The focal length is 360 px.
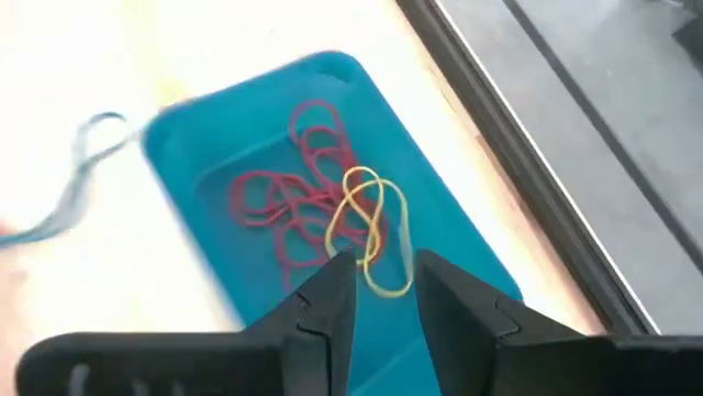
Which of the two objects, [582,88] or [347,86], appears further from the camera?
[582,88]

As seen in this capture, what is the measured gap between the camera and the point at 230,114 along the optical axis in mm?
201

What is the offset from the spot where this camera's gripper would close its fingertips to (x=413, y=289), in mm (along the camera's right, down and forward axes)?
(31, 41, 130)

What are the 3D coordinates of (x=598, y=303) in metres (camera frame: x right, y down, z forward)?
(0.188, 0.078, 0.269)

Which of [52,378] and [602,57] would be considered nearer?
[52,378]

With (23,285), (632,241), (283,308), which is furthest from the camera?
(632,241)

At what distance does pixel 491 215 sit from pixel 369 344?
0.451 feet

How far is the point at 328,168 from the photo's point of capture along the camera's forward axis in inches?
9.79

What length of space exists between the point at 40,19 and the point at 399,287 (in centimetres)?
30.4

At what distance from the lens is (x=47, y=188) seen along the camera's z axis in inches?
8.20

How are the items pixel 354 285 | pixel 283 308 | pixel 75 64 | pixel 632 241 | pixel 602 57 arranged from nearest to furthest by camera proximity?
pixel 283 308
pixel 354 285
pixel 75 64
pixel 632 241
pixel 602 57

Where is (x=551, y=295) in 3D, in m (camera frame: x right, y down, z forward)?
(0.151, 0.071, 0.267)

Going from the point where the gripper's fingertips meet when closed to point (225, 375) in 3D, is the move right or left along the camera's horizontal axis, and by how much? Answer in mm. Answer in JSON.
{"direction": "left", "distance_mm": 24}

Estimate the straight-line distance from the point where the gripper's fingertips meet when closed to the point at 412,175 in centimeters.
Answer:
11.1

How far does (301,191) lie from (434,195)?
8.9cm

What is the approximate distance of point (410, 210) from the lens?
0.23 m

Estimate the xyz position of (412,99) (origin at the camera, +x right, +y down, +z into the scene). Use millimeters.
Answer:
(50, -84, 295)

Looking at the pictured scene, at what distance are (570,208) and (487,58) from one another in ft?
4.89

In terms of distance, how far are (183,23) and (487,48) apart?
1.60 m

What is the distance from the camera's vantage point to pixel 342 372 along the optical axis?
0.258 ft

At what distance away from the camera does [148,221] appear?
216mm

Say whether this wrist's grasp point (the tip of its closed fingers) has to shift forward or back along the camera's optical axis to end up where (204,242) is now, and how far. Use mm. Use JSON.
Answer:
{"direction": "forward", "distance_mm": 84}

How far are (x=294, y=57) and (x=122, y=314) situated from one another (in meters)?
0.21

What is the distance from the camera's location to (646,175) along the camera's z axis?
1.55 m

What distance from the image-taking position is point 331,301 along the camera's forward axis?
71 mm

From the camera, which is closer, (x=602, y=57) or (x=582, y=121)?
(x=582, y=121)

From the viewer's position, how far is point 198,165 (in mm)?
214
